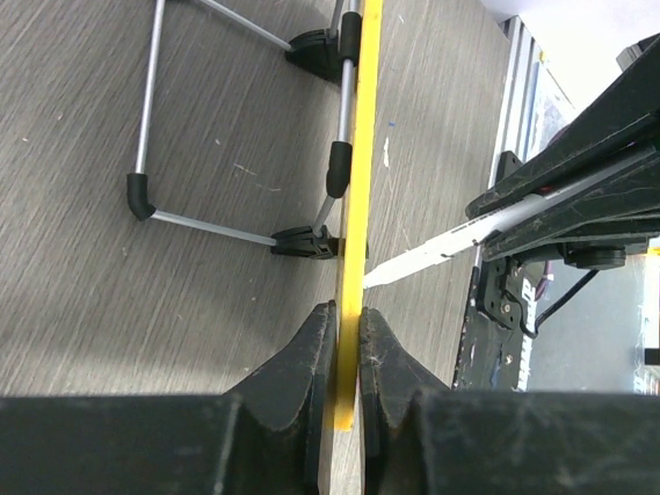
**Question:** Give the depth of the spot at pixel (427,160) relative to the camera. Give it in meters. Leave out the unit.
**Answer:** 0.477

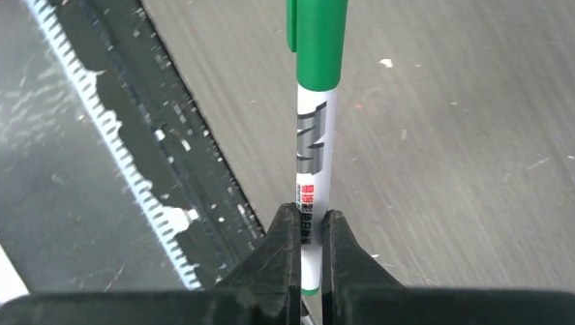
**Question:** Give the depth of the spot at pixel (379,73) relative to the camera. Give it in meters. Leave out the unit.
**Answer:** 0.367

